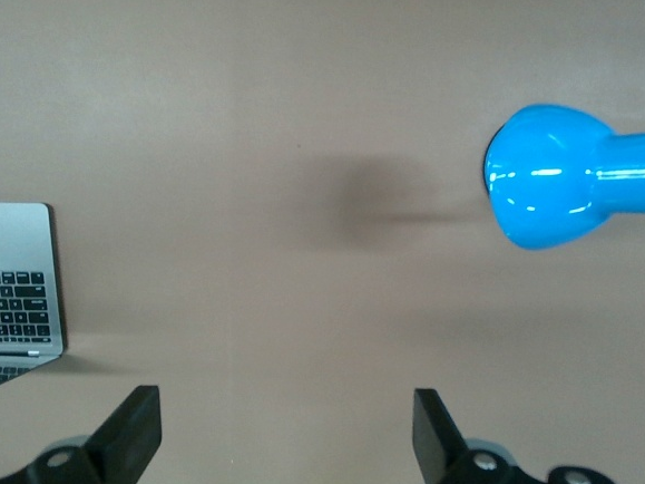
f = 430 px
Does the camera see pixel [474, 337] from a shorter distance than pixel [371, 5]?
a: No
b: Yes

a: No

What is the distance between the camera and pixel [364, 441]?
a: 218.2 in
b: 105.8 in
c: 24.9 in
d: 51.3 in

c: 24.9 in

What's the range from the camera to pixel [276, 49]?
a: 45.1 in
b: 20.8 in

b: 20.8 in

what is distance between pixel [276, 49] and pixel [474, 337]
a: 18.3 in
b: 34.8 in

a: 18.3 in

Can you tell if pixel [580, 83] is more than 40 in away from the camera?
a: No
b: Yes

a: No

